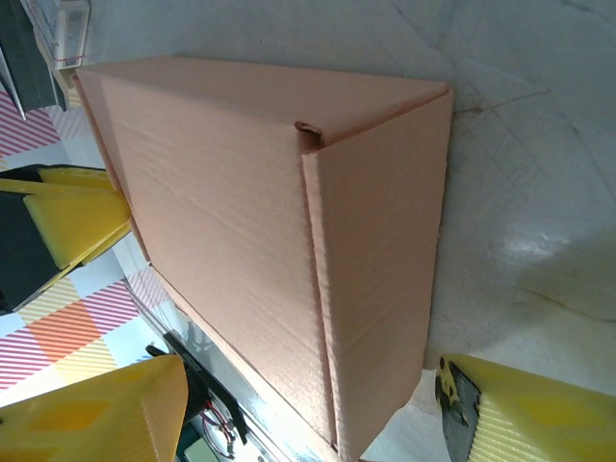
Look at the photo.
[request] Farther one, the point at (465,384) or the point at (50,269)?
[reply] point at (50,269)
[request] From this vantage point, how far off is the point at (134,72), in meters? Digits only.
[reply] 0.132
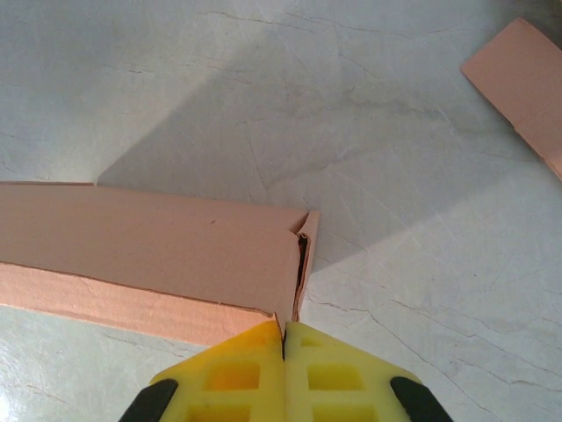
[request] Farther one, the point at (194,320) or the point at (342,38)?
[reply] point at (342,38)
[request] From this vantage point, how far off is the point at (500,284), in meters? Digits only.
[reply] 0.194
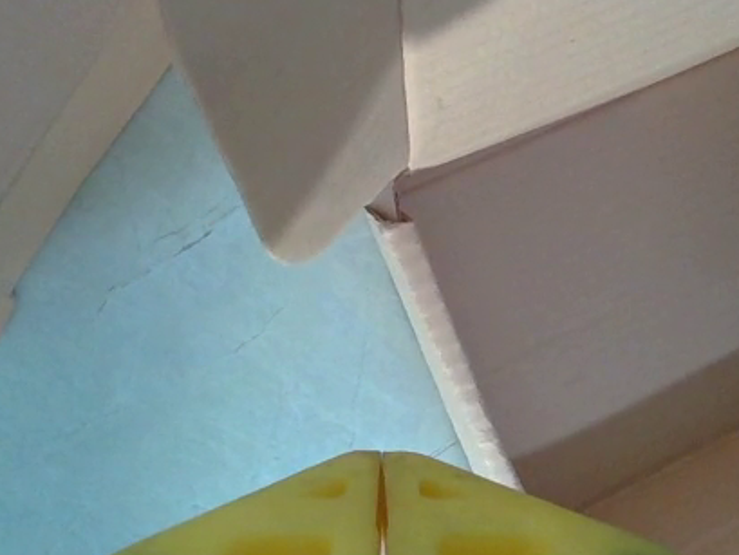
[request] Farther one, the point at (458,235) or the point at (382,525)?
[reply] point at (458,235)
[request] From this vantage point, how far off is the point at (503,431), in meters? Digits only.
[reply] 0.185
